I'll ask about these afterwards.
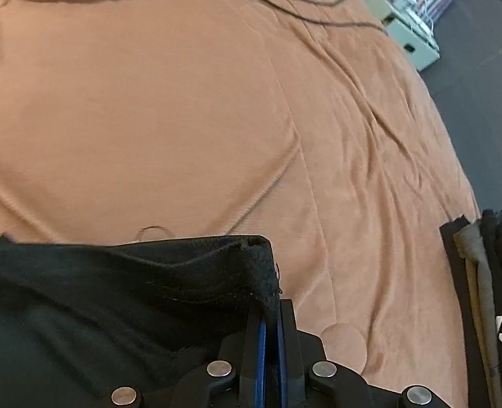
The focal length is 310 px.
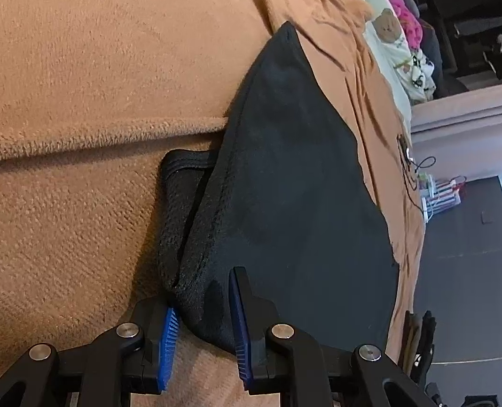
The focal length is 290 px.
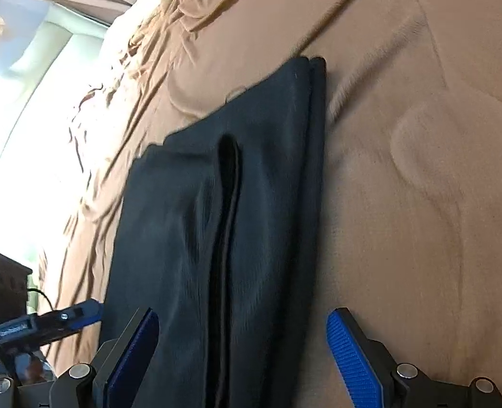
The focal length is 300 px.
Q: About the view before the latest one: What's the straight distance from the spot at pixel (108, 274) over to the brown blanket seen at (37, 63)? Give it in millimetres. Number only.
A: 86
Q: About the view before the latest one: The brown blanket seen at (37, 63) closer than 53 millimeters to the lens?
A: nope
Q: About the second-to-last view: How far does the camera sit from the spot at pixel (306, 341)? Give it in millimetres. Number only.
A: 75
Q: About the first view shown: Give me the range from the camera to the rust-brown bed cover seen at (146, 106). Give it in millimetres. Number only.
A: 208
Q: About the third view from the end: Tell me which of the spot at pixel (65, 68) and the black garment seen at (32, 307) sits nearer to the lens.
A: black garment seen at (32, 307)
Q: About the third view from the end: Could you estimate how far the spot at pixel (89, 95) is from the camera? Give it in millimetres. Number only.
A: 189
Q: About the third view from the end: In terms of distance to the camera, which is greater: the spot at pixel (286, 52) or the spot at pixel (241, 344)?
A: spot at pixel (286, 52)
